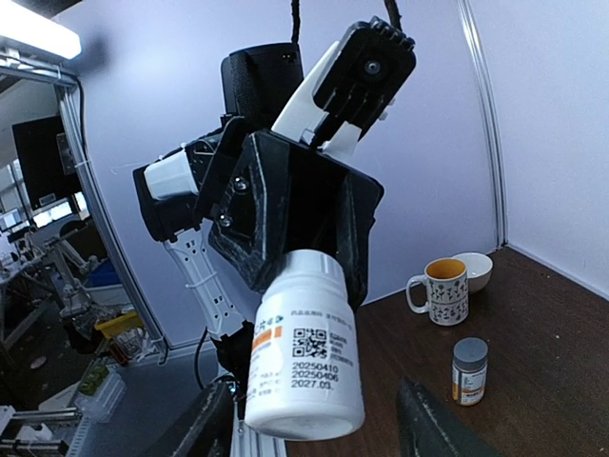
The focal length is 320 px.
Operator: Is the claim 'the grey cap located at x=470, y=352 is nearer the camera than the white pill bottle located at x=303, y=385' true?
Robot: no
Operator: If a flash went off at the camera, which object would its light reach first, the white pill bottle located at x=303, y=385 or the grey cap located at x=470, y=352?
Robot: the white pill bottle
Operator: From the middle of the image, which direction, left or right, should a sideways sweep go so that it meets the grey cap located at x=470, y=352 on its way to the border?
Robot: right
Operator: If a robot correctly reported which side of the grey cap located at x=470, y=352 the white pill bottle located at x=303, y=385 is on, what did it report, left or right?
Robot: left
